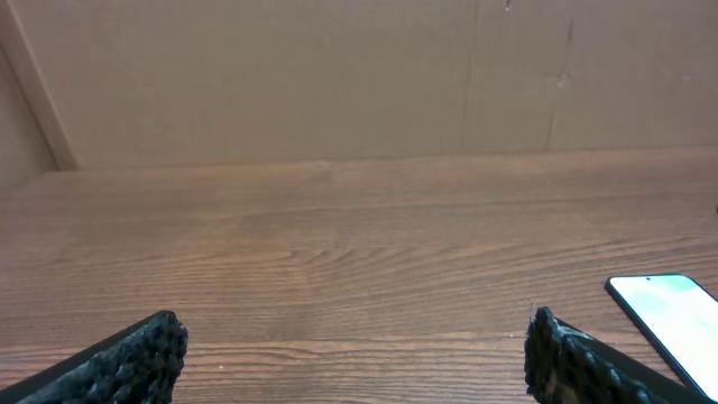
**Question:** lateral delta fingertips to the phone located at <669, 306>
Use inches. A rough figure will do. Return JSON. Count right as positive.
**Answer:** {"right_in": 10}

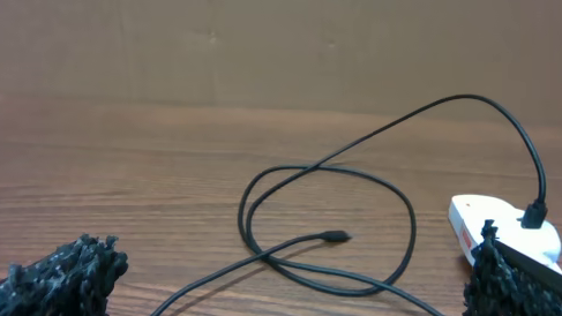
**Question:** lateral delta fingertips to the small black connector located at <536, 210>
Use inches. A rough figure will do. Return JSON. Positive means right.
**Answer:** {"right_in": 7}

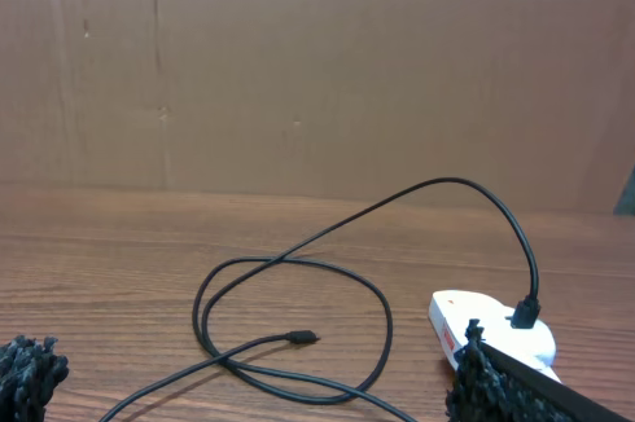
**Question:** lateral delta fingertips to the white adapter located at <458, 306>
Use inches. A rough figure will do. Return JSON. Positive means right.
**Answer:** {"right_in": 7}

